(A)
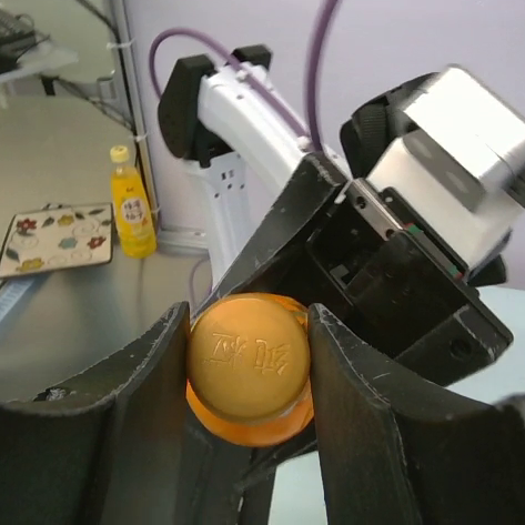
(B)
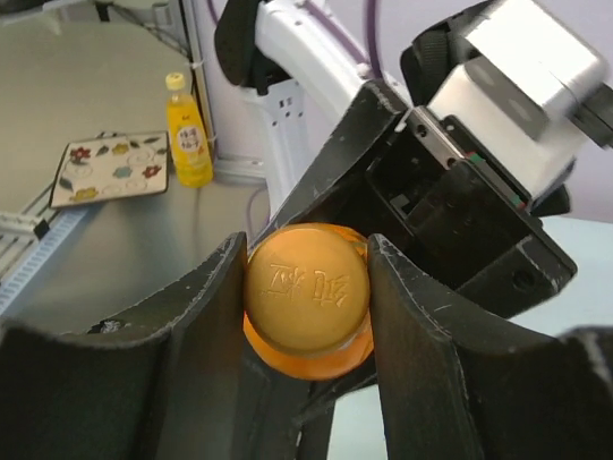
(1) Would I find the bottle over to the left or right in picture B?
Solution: left
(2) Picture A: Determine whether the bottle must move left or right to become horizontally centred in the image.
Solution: right
